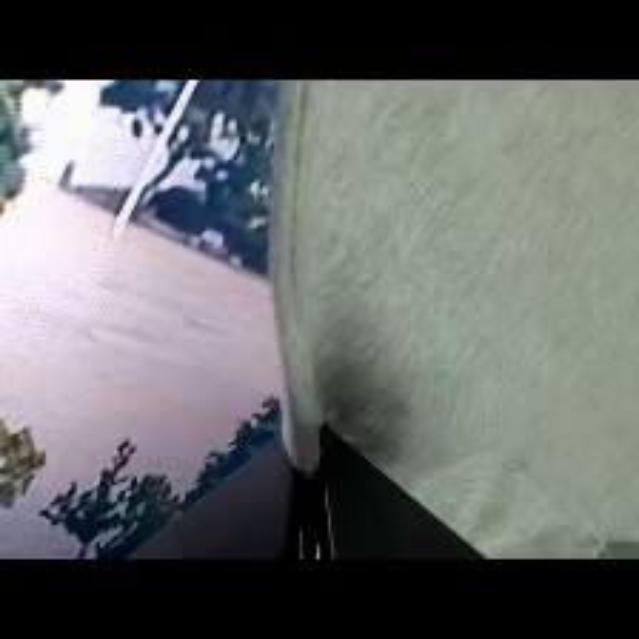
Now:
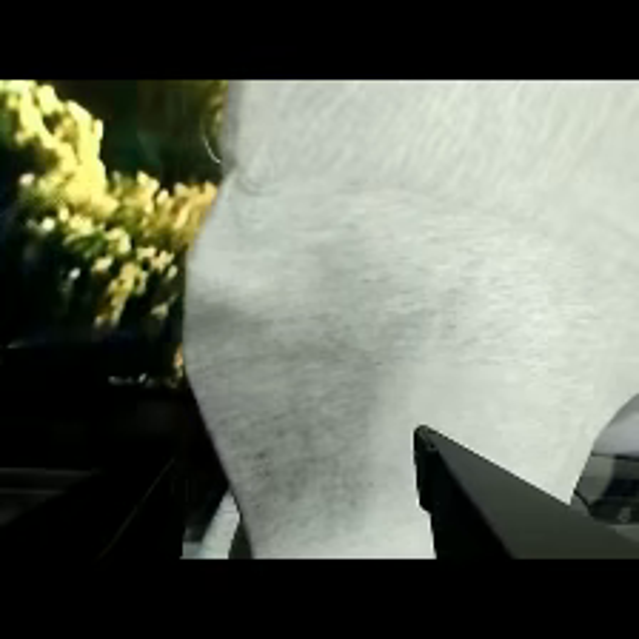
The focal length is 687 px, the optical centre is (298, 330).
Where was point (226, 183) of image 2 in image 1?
moved
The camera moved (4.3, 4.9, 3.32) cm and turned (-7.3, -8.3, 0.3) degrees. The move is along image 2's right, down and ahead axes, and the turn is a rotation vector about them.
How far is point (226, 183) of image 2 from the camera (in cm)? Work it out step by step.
Same point in image 1: it moved, so can't triangulate
Depth by eye ≈ 16.4 cm
